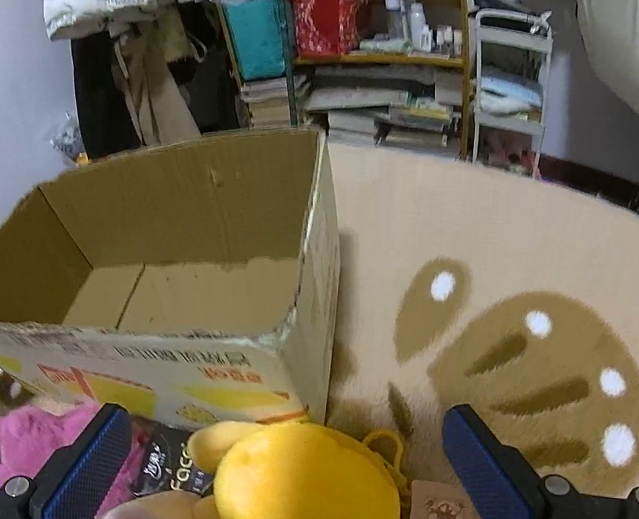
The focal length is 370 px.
Question: Which of pixel (526, 382) and pixel (544, 43) is the camera farther from?
Answer: Pixel (544, 43).

Question: Give me the depth of pixel (451, 444). Give it in cm.
Answer: About 9.3 cm.

Question: Which is at a greater distance from the camera, pixel (80, 501) or pixel (4, 98)?
Answer: Pixel (4, 98).

Question: How far does pixel (6, 114) lie from the point of view of this shot? Give it in cm.
Answer: About 81.0 cm.

Question: How far does pixel (499, 491) lie from the point of view of this shot? Give it in cm.
Answer: About 6.5 cm.

Question: What's the 3D distance pixel (451, 444) to pixel (544, 43)? Give it in cm.
Answer: About 92.4 cm.

